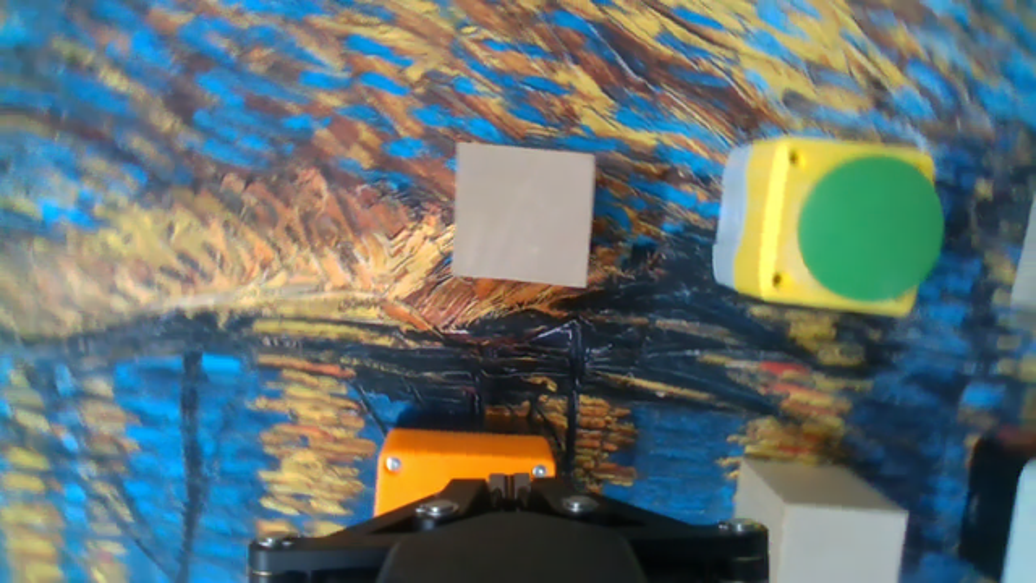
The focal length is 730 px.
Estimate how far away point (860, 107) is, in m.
0.375
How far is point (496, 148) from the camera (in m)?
0.310
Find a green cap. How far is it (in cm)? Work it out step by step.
Position in the image: (871, 209)
Edge pixels: (798, 229), (942, 229)
Span in the image = 942 − 798 = 144 px
Real span ≈ 5.9 cm
Distance = focal length × real span ÷ span in the image = 730 × 5.9 ÷ 144 = 29.9 cm
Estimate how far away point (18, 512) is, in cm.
37.3
